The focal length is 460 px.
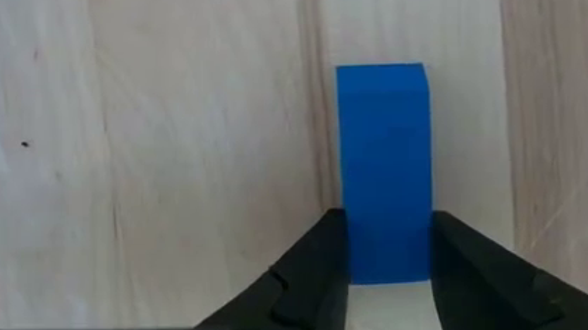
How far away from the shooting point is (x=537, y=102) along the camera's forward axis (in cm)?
8.5

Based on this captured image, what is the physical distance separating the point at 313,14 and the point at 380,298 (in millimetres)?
59

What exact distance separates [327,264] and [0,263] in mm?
69

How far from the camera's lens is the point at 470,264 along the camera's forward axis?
0.075 m

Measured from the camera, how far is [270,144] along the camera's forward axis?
91 mm

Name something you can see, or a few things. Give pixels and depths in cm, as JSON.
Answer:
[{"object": "small blue eraser", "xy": [382, 157], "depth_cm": 8.7}]

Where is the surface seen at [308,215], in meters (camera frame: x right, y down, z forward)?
(0.003, 0.010, 0.094)

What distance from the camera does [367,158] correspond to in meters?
0.087

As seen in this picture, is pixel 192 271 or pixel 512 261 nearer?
pixel 512 261

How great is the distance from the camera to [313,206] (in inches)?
3.68

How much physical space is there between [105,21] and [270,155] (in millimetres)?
39

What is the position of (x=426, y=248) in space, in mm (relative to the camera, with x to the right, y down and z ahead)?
(26, 17, 89)

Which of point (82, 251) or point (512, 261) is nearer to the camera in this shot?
point (512, 261)

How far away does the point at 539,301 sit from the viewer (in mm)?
61

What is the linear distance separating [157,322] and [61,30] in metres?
0.061

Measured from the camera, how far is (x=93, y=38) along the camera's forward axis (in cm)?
8.8

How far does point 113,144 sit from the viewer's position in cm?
9.3
